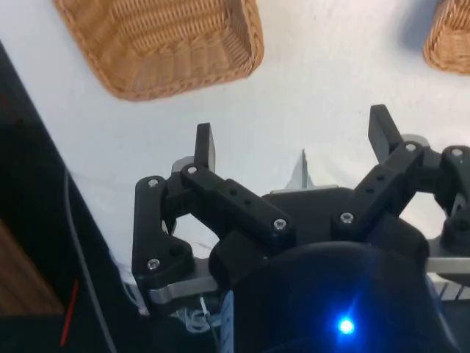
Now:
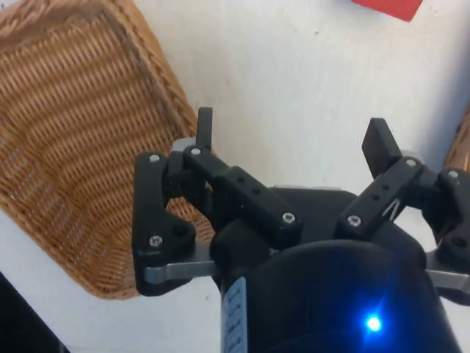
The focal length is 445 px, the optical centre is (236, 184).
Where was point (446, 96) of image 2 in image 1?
out of view
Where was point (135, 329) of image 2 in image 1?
[135, 155]
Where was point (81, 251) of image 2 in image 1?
[102, 47]
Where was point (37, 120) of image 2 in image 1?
out of view
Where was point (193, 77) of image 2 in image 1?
out of view
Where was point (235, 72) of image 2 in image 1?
out of view
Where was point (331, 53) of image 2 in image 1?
out of view
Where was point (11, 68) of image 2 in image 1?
out of view
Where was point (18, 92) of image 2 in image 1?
out of view
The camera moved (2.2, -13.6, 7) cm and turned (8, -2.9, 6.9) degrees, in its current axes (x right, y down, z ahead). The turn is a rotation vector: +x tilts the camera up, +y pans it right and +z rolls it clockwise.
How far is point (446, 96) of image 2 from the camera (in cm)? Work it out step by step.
Match in image 1: out of view, so can't triangulate
Depth by eye ≈ 42.4 cm
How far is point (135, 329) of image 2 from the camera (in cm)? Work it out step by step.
Match in image 1: (135, 155)
Lens distortion: small
Without the rotation = (135, 155) rotated by (-8, 2.9, -6.9) degrees = (159, 228)
Parallax in y = 228 - 329 = -101 px
Pixels from centre = 228 - 184 = 44 px
Depth = (focal length · move down - pixels from centre · move ahead) / parallax = (445 · (-13.6) - 44 · 7) / (-101) = (-6052 - 308) / (-101) = -6360 / (-101) = 63.0 cm
